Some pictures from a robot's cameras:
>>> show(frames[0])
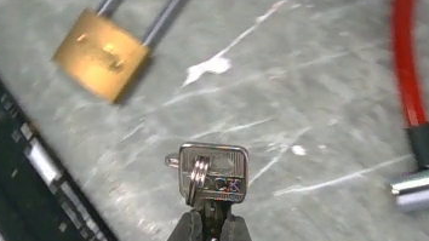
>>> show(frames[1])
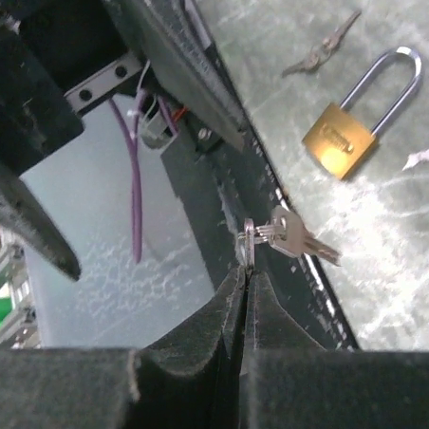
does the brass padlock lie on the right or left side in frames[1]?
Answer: Right
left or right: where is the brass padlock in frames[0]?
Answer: Left
